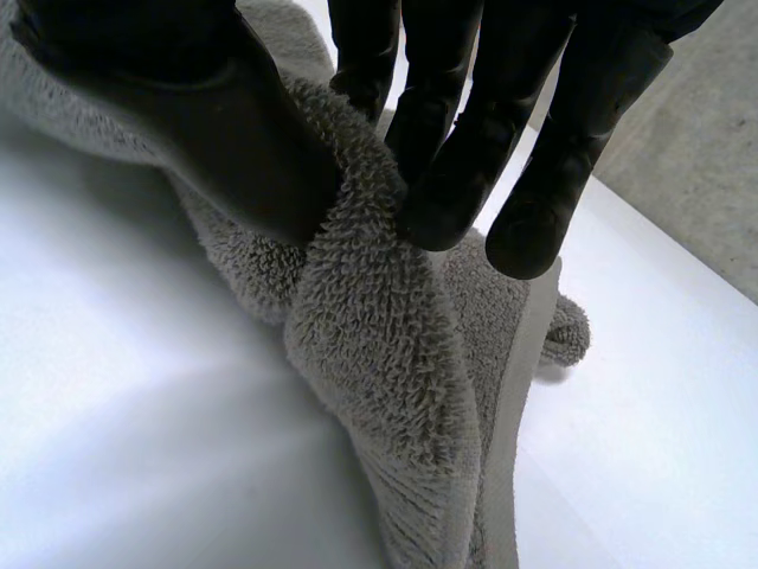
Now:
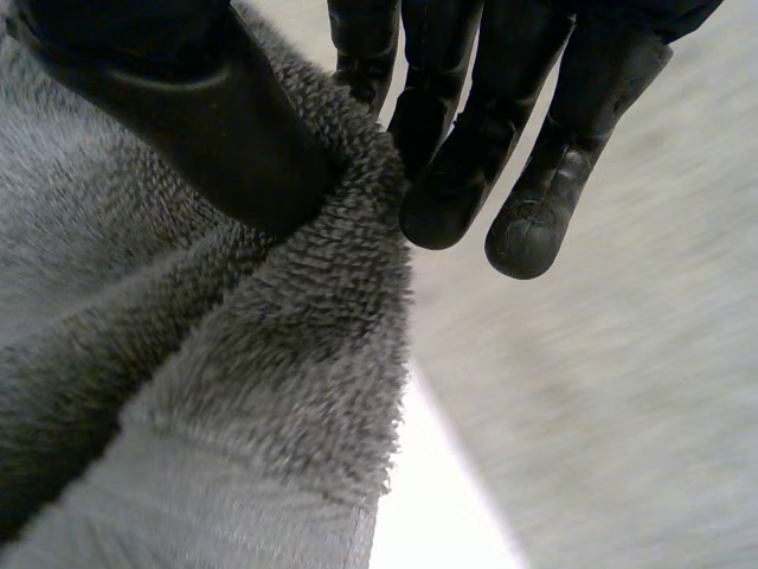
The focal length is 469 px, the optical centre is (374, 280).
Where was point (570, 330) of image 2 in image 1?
out of view
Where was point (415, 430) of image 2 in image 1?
out of view
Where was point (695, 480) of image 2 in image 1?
out of view
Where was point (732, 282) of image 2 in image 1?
out of view
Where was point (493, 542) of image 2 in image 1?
out of view
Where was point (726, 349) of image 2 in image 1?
out of view
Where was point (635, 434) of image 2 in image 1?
out of view
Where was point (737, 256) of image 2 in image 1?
out of view
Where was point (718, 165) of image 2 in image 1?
out of view
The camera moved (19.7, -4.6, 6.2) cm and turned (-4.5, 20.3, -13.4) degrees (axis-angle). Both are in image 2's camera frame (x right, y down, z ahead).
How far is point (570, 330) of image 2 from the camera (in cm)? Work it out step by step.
Same point in image 1: out of view, so can't triangulate
Estimated depth ≈ 54.7 cm
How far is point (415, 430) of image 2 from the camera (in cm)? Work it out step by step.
Same point in image 1: out of view, so can't triangulate
Estimated depth ≈ 58.5 cm
